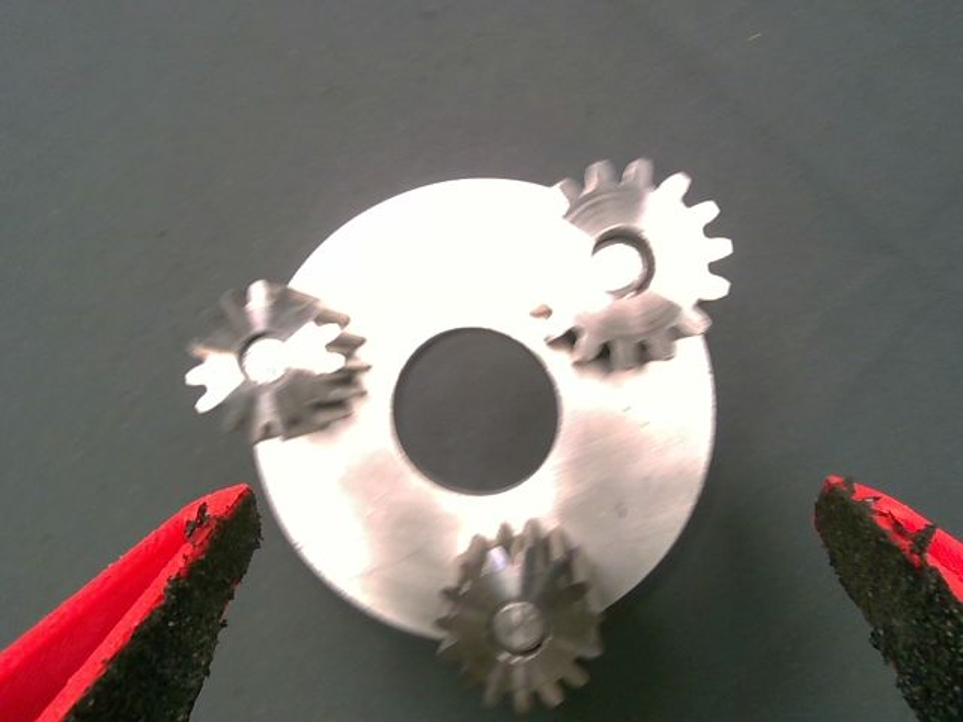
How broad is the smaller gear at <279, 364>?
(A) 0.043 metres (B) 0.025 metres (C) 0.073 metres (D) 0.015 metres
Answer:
A
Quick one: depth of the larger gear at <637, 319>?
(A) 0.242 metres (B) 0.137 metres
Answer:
B
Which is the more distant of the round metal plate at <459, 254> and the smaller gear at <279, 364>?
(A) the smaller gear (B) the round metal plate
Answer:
B
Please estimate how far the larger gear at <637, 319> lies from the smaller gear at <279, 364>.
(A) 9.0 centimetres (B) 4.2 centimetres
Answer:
A
